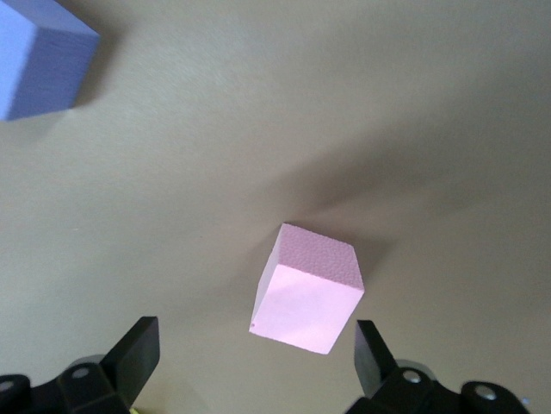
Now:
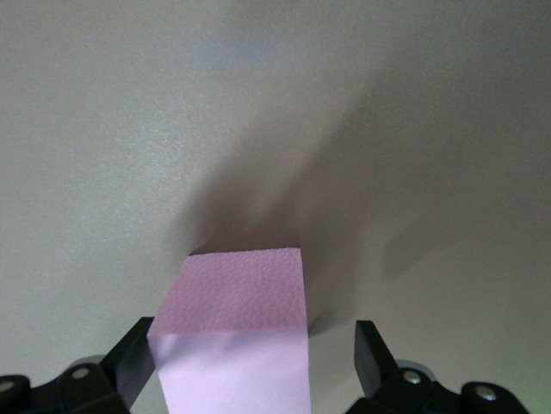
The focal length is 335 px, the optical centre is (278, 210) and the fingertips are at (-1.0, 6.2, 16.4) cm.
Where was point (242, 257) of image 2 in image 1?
[319, 238]
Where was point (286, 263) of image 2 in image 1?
[347, 252]
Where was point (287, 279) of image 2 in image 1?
[349, 262]
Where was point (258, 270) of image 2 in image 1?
[331, 250]
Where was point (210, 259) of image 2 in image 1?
[299, 231]
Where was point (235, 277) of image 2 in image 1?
[318, 249]
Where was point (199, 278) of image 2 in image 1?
[297, 241]
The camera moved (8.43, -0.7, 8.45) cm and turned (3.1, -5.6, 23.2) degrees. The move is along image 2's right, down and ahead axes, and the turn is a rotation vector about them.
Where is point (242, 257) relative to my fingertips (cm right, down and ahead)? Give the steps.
In image 1: (319, 238)
Lens distortion: small
Without the rotation = (319, 238) rotated by (-3.1, 5.6, -23.2) degrees = (364, 231)
Disparity in x = 364 − 242 = 122 px
Pixels from centre = 364 − 278 = 86 px
Depth = (focal length × move right − pixels from centre × move ahead) / disparity = (335 × 8.43 − 86 × 8.45) / 122 = (2824.05 − 726.7) / 122 = 2097.35 / 122 = 17.2 cm
Right of the camera = (x − centre x) × depth / focal length = (242 − 278) × 17.2 / 335 = -1.8 cm
Down from the camera = (y − centre y) × depth / focal length = (257 − 210) × 17.2 / 335 = 2.4 cm
Offset = (right, down, depth) − fingertips = (-1.8, 2.4, 17.2) − (-1.0, 6.2, 16.4) = (-0.8, -3.8, 0.8) cm
Is that point where the fingertips would close? no
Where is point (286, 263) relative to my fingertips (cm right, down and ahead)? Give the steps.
In image 1: (347, 252)
Lens distortion: small
Without the rotation = (347, 252) rotated by (-3.1, 5.6, -23.2) degrees = (397, 233)
Disparity in x = 397 − 286 = 111 px
Pixels from centre = 397 − 278 = 119 px
Depth = (focal length × move right − pixels from centre × move ahead) / disparity = (335 × 8.43 − 119 × 8.45) / 111 = (2824.05 − 1005.55) / 111 = 1818.5 / 111 = 16.4 cm
Right of the camera = (x − centre x) × depth / focal length = (286 − 278) × 16.4 / 335 = 0.4 cm
Down from the camera = (y − centre y) × depth / focal length = (263 − 210) × 16.4 / 335 = 2.6 cm
Offset = (right, down, depth) − fingertips = (0.4, 2.6, 16.4) − (-1.0, 6.2, 16.4) = (1.4, -3.6, 0.0) cm
Is that point where the fingertips would close? no
